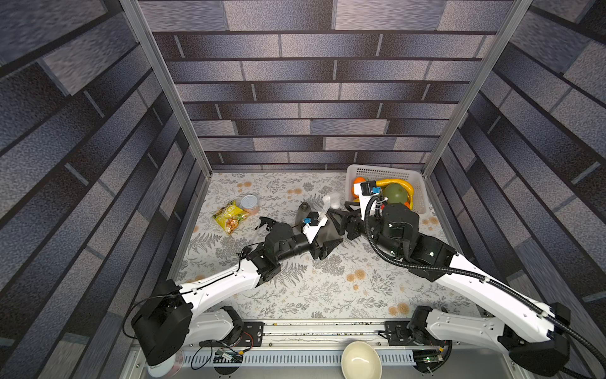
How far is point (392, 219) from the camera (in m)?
0.460
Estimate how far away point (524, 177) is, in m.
0.708
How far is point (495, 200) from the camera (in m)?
0.814
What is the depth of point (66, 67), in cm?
52.1
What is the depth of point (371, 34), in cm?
79.7
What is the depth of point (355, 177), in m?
1.140
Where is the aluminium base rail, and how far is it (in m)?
(373, 332), 0.771 m
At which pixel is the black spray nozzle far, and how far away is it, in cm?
(264, 220), 102.7 cm
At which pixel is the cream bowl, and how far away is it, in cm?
(360, 360), 70.4 cm
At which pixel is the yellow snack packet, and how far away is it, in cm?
(229, 216), 100.7 cm
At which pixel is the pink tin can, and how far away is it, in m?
(249, 203), 1.029 m
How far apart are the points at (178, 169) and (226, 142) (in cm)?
25.7
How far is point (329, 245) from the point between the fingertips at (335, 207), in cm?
11.0
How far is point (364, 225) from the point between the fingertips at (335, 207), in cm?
11.4
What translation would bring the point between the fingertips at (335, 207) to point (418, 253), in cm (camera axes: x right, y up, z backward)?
14.8, -8.4, 17.4
